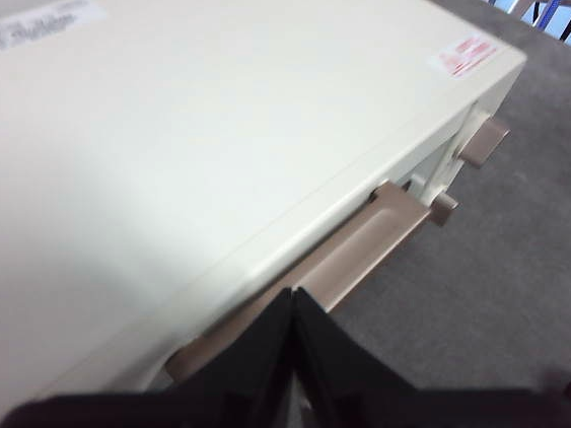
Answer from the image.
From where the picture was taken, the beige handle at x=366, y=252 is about 0.20 meters away.
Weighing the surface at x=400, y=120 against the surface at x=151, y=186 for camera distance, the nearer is the surface at x=151, y=186.
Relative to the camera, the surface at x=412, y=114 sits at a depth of 0.24 meters.
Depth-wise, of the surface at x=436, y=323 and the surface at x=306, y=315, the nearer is the surface at x=306, y=315.
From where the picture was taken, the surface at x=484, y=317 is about 0.40 meters away.
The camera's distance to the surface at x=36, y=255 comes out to 0.17 meters.
